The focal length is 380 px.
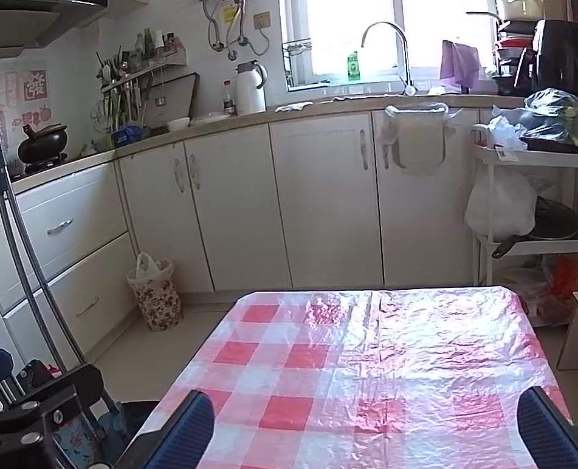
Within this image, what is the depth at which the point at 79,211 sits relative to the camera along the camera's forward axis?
136.1 cm

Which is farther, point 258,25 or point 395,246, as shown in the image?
point 258,25

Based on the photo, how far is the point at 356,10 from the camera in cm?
168.3

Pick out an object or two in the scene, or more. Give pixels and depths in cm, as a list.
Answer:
- bare red-and-white checked plastic tablecloth (372,406): 38.4 cm

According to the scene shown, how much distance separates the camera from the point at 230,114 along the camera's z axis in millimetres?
1790

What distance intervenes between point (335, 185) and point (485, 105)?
60.8cm

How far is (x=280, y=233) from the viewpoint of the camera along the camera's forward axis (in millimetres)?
1475

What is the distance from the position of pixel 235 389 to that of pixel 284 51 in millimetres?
1736

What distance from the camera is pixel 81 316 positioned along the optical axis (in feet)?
4.300

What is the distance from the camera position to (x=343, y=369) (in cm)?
46.2

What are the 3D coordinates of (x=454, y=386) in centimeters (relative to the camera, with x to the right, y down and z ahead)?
(19.1, 17.8, 38.3)

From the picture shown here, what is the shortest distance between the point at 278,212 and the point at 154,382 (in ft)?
2.568

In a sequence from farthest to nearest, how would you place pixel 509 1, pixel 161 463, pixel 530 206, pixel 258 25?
pixel 258 25 > pixel 509 1 > pixel 530 206 > pixel 161 463

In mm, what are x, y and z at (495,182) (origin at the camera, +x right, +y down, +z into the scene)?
(574, -165, 945)

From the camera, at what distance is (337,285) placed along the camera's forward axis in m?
1.476

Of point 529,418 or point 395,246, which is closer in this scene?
point 529,418

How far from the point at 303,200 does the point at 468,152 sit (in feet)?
2.025

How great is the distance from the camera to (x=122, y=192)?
1609 mm
